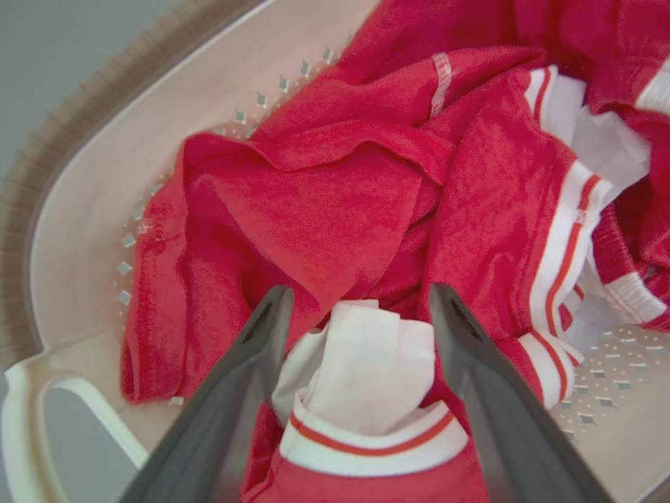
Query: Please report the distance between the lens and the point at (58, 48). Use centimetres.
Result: Estimated at 28.5 centimetres.
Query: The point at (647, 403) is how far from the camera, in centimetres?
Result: 13.8 centimetres from the camera.
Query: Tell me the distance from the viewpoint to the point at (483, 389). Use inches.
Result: Maybe 2.8 inches.
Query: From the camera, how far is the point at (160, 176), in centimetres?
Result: 15.5 centimetres from the camera.
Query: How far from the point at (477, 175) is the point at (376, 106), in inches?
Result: The distance is about 2.5 inches.
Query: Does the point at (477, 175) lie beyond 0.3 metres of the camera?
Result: No
